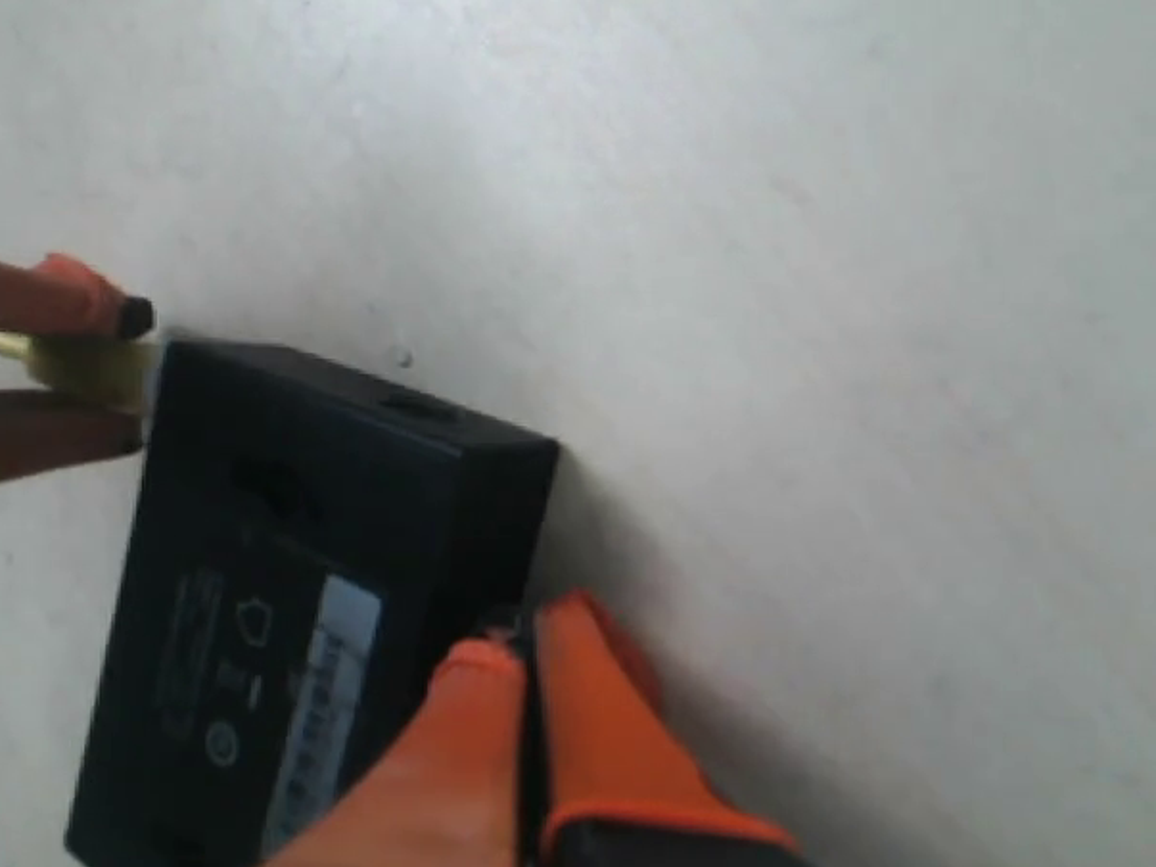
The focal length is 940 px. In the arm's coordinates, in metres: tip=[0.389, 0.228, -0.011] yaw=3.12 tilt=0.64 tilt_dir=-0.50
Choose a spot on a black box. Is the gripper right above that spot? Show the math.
Black box: pixel (336, 518)
Where the gripper would land: (543, 664)
Offset right in the picture ≈ -0.014 m
Offset up in the picture ≈ 0.021 m
Picture right, in the arm's axes = (cos(yaw), sin(yaw)) = (cos(3.12), sin(3.12)) = (-1.000, 0.022)
Picture up, in the arm's axes = (-sin(yaw), cos(yaw)) = (-0.022, -1.000)
Move = offset right · picture right + offset up · picture up = -0.014 · (-1.000, 0.022) + 0.021 · (-0.022, -1.000) = (0.014, -0.021) m
Target = tip + move = (0.389, 0.228) + (0.014, -0.021) = (0.403, 0.207) m
Distance to move = √(0.014² + (-0.021)²) = 0.025 m
Lined up (within 0.02 m)? 0.025 ≥ 0.02, so no
